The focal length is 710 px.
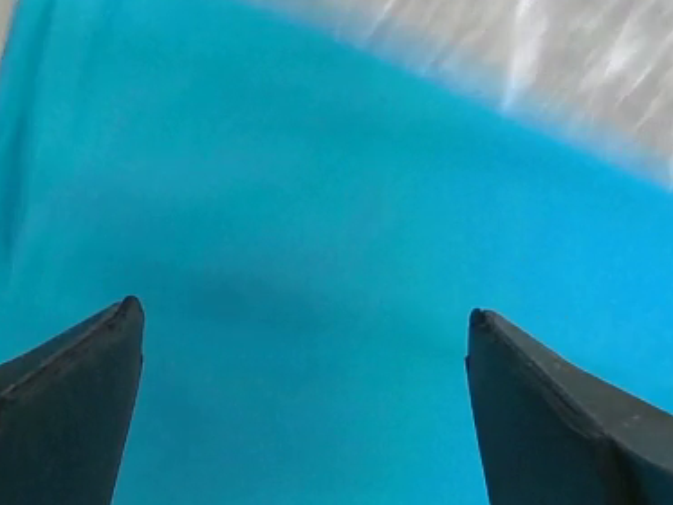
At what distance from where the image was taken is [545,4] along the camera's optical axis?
31.1 centimetres

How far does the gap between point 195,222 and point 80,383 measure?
143mm

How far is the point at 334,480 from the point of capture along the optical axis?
0.932 ft

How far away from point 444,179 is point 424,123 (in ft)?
0.081

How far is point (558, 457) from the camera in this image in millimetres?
91

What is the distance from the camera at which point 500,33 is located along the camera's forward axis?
0.994 ft

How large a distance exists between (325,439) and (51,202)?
136mm

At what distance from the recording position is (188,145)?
249 mm

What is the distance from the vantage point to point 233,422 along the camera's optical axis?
0.868 ft

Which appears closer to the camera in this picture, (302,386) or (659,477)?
(659,477)

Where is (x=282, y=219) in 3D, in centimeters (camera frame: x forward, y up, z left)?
(26.6, 1.3, 2.0)

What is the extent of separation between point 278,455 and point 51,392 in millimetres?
181

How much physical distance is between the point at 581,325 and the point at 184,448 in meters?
0.188

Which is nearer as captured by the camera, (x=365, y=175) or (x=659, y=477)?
(x=659, y=477)

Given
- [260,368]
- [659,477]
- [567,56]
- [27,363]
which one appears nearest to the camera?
[659,477]

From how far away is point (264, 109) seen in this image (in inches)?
10.26

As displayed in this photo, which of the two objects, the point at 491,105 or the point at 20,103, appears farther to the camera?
the point at 491,105

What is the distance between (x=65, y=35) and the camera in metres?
0.231

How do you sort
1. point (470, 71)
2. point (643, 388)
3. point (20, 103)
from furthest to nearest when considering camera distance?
point (643, 388)
point (470, 71)
point (20, 103)

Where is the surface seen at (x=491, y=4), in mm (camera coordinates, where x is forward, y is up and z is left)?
(299, 106, -66)

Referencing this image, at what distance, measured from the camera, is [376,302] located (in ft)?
0.939

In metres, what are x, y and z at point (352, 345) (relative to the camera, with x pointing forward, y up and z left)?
(0.284, -0.037, -0.006)

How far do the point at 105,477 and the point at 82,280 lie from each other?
124mm
